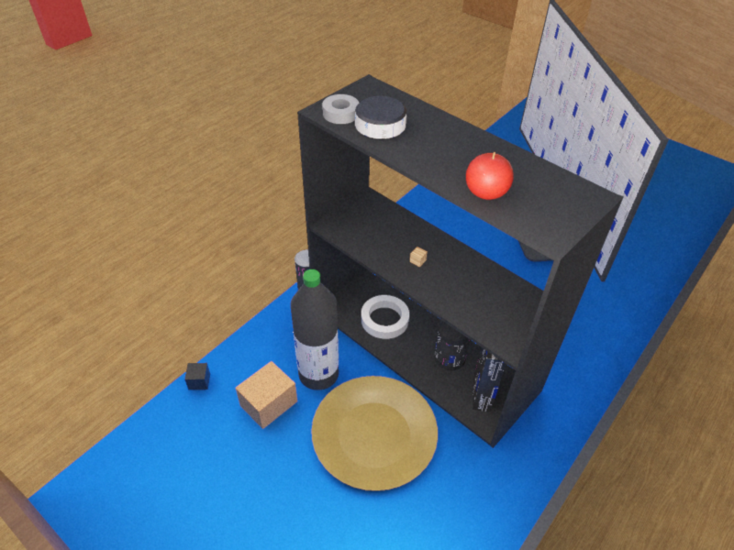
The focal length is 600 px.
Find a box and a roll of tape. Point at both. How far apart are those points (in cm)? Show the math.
Box: at (266, 394), depth ≈ 119.3 cm
Roll of tape: at (339, 108), depth ≈ 105.3 cm
Gap across the image ≈ 54.9 cm
Depth gap = 119.3 − 105.3 = 14.0 cm
Straight-line distance = √(gap across the image² + depth gap²) = √(54.9² + 14.0²) = 56.7 cm
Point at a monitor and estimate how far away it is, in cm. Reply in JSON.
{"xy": [589, 126], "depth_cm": 133.2}
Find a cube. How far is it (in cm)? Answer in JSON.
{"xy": [197, 376], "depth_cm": 125.4}
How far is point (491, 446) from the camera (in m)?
1.200
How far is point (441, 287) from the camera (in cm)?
112.5
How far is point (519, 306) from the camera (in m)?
1.096
